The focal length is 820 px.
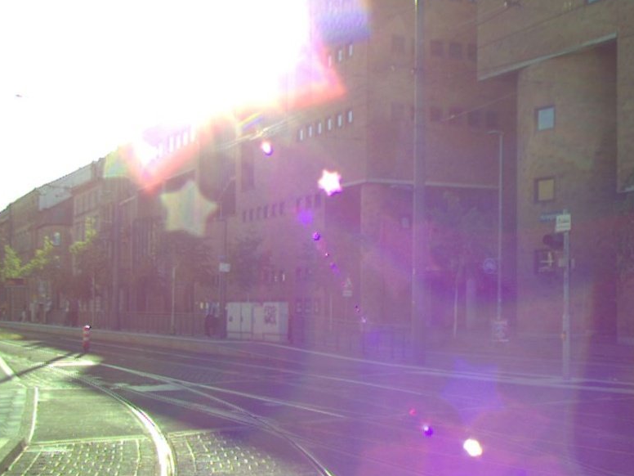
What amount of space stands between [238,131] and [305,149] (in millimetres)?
10780

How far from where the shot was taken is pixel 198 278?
60209mm

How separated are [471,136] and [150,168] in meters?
40.3

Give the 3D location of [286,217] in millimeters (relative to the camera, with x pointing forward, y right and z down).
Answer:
(54202, -2006, -1293)

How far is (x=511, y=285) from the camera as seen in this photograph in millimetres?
46366

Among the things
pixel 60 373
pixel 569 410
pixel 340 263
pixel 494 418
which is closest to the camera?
pixel 494 418

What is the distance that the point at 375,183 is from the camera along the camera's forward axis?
151 feet

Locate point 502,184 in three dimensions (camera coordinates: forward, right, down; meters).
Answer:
(48.16, 11.01, -3.07)

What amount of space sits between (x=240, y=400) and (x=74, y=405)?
252 centimetres

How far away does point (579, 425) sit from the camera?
10.0m

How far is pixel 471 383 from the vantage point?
15714mm

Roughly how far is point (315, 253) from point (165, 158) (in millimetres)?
36497

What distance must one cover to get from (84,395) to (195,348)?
13.2m

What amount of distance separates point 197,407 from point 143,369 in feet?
25.9

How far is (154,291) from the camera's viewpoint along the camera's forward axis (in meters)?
69.6

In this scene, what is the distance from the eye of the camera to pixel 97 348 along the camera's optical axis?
97.3 ft

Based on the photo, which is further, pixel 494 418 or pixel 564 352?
pixel 564 352

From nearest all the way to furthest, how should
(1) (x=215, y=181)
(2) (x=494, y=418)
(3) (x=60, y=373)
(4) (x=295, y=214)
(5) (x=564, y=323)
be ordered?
(2) (x=494, y=418) < (3) (x=60, y=373) < (5) (x=564, y=323) < (4) (x=295, y=214) < (1) (x=215, y=181)

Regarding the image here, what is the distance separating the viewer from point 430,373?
707 inches

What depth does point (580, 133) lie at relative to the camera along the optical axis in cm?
3750

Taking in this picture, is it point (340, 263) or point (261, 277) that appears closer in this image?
point (340, 263)

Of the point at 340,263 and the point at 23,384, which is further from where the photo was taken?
the point at 340,263

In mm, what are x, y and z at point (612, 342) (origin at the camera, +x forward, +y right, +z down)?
(34703, 12784, 4366)
